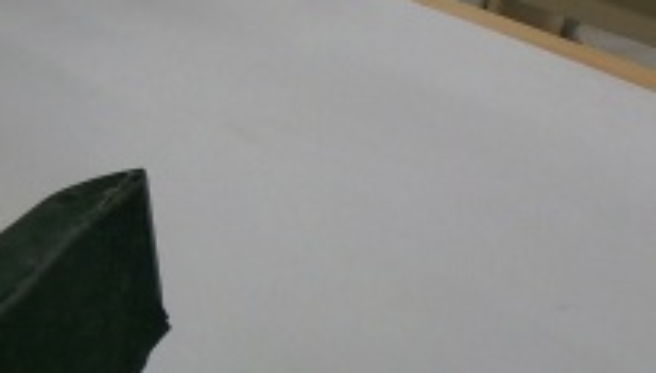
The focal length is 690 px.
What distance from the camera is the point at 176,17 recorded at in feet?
1.314

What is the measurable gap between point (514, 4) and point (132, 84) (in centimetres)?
139.9

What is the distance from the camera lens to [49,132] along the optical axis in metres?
0.287

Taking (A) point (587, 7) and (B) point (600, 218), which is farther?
(A) point (587, 7)

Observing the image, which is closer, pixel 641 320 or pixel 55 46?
pixel 641 320

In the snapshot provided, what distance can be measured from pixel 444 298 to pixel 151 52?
0.691ft

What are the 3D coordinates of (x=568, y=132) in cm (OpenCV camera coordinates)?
(12.1, -2.7, 33.6)

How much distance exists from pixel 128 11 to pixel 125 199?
34.3 centimetres

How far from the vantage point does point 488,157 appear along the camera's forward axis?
306 mm

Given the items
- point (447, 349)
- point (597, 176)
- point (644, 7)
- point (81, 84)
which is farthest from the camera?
point (644, 7)

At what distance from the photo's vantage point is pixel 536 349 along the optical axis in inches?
8.29

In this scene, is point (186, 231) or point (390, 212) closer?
point (186, 231)

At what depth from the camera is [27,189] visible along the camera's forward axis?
0.254 meters

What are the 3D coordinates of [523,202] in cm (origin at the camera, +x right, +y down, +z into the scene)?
(8.1, 0.7, 27.9)

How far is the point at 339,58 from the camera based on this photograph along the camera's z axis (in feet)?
1.242

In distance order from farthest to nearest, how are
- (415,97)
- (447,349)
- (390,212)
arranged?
1. (415,97)
2. (390,212)
3. (447,349)

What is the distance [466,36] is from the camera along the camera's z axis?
430 mm

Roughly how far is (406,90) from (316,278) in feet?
0.509

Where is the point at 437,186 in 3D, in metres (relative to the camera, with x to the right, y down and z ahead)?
(0.046, 0.000, 0.281)

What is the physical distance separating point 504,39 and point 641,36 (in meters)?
1.089

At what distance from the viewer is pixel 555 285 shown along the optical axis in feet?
0.777

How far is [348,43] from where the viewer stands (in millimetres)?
397

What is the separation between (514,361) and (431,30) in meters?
0.274
